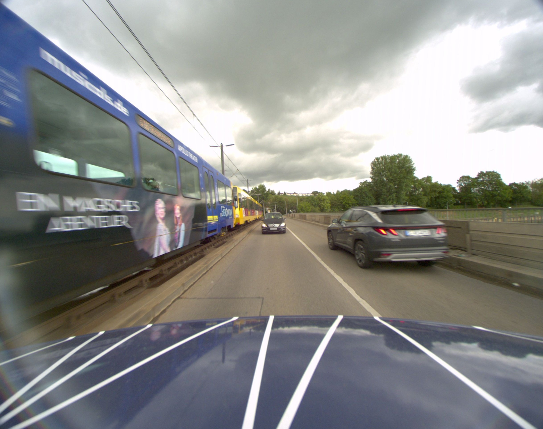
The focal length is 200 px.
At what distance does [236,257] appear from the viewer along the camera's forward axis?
25.7ft

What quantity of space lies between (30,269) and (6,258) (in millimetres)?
221

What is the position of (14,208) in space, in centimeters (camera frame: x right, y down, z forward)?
(-242, -6, 192)

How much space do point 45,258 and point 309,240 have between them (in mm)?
10333

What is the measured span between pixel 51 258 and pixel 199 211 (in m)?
4.47

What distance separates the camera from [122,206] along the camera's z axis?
3.29 meters

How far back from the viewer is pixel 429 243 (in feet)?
11.6

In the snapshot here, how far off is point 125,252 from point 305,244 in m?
7.90

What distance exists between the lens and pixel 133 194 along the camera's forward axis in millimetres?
3593

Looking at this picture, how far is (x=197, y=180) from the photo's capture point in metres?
6.85

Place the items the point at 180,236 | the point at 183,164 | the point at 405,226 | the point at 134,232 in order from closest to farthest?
the point at 134,232
the point at 405,226
the point at 180,236
the point at 183,164

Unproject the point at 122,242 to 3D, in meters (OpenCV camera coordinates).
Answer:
(-2.37, 0.44, 3.23)

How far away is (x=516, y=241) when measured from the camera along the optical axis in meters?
4.23

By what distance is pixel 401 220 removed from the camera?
4.02m

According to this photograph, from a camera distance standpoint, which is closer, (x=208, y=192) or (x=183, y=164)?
(x=183, y=164)

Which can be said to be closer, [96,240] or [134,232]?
[96,240]

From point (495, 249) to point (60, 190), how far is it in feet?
26.1

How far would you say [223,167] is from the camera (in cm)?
2334

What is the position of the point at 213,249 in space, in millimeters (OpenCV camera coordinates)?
(-2633, 1585, 9265)

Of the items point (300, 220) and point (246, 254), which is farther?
point (300, 220)

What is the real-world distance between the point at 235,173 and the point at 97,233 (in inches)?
834

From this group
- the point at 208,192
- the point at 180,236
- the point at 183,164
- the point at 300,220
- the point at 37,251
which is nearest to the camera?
the point at 37,251

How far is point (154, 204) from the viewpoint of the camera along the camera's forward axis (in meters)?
4.24
